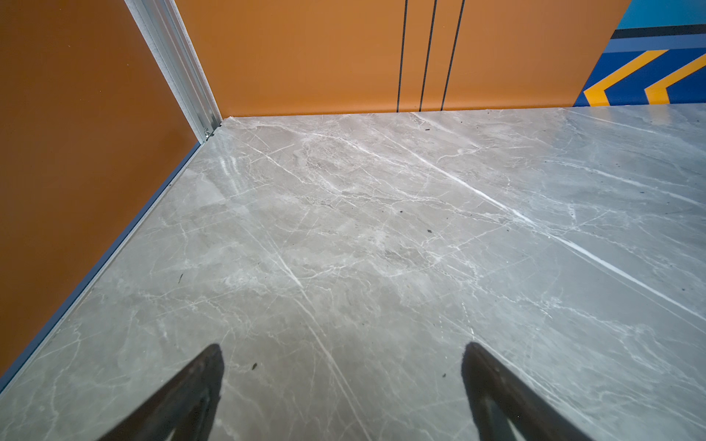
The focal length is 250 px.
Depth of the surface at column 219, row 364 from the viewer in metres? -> 0.092 m
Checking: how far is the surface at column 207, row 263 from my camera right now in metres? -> 0.231 m
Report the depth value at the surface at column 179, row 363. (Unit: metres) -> 0.175 m
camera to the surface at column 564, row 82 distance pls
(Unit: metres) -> 0.378 m
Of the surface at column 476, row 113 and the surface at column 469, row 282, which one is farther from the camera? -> the surface at column 476, row 113
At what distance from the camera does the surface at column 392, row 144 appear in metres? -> 0.341 m
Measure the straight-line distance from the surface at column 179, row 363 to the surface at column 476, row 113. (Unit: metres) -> 0.452 m
